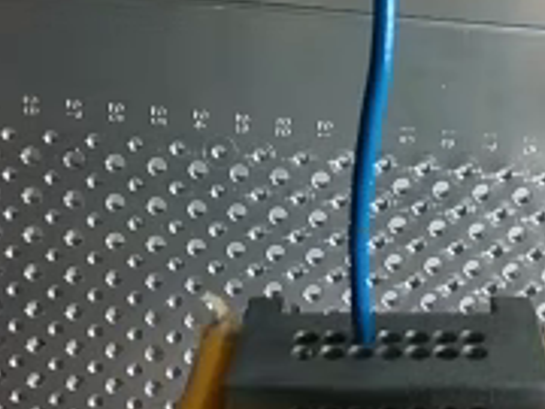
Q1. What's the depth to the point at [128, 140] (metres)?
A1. Somewhere near 0.452m.

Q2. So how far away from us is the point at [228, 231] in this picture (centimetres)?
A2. That's 46.0cm.

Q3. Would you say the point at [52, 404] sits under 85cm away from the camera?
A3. Yes

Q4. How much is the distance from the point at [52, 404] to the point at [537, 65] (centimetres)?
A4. My estimate is 30.5cm.

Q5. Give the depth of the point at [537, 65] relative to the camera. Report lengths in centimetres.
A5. Maybe 42.1cm.

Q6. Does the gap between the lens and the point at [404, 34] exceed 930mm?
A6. No

